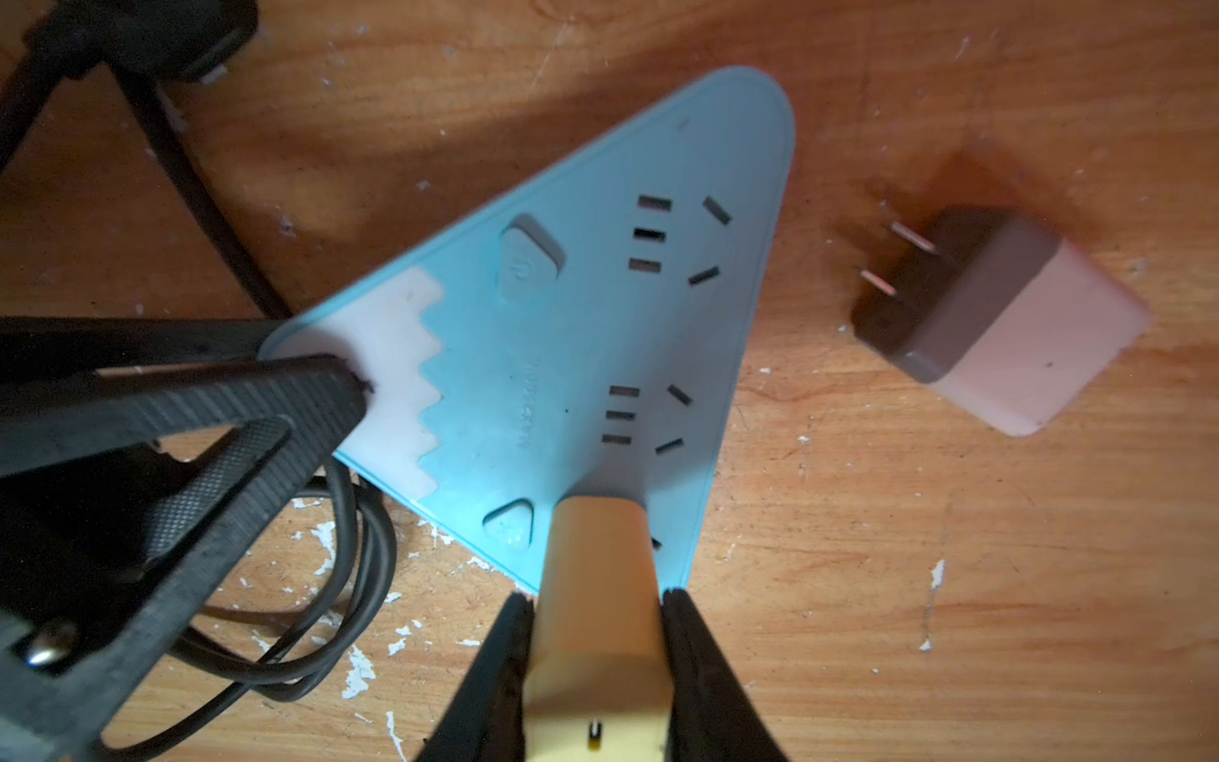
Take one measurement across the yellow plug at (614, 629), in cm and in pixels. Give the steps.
True span ≈ 2.4 cm
Opposite edges: (532, 629), (662, 629)
Span in pixels = 662 − 532 = 130 px
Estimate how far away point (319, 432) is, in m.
0.099
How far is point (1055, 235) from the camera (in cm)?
9.7
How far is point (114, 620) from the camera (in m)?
0.086
